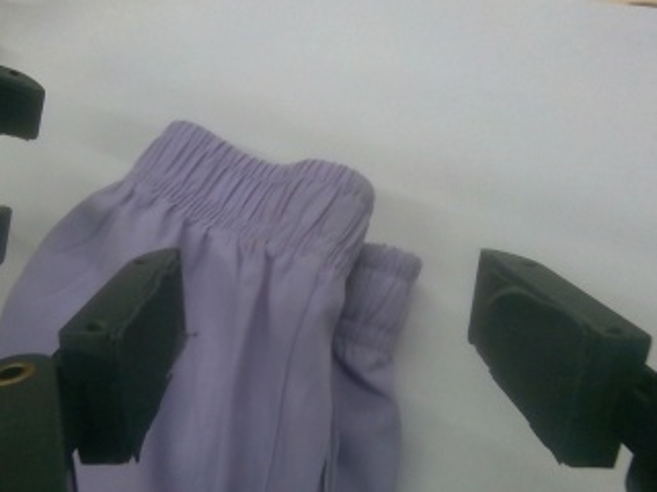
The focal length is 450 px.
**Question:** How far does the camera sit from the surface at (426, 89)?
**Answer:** 244 millimeters.

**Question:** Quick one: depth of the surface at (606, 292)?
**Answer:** 178 millimeters.

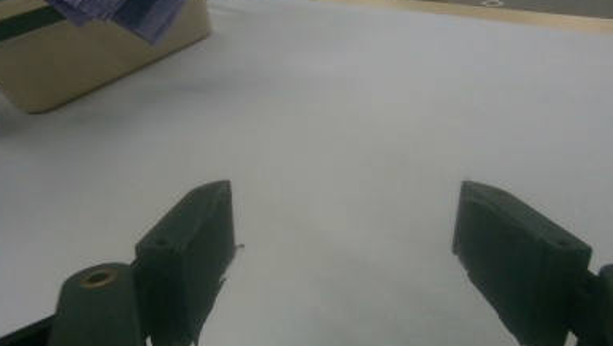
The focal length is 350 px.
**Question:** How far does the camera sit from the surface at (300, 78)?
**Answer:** 347 millimeters.

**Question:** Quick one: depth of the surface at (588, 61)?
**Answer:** 296 millimeters.

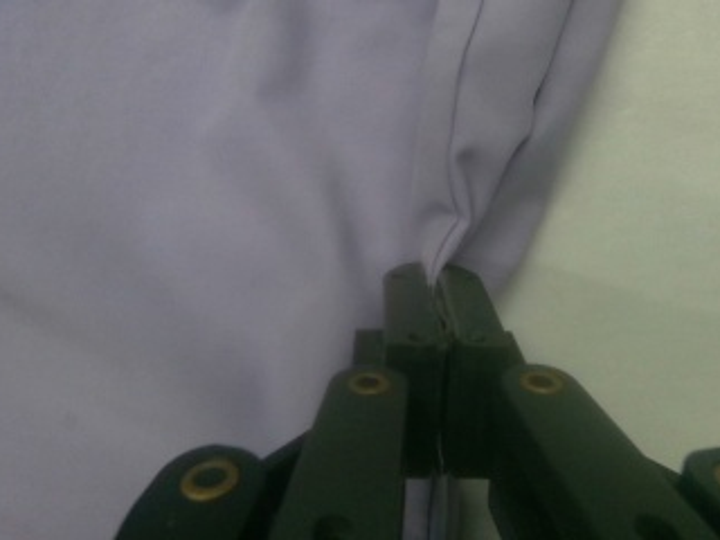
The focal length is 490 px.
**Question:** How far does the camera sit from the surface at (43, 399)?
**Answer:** 123 millimeters.

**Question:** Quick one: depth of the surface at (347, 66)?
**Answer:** 126 millimeters.

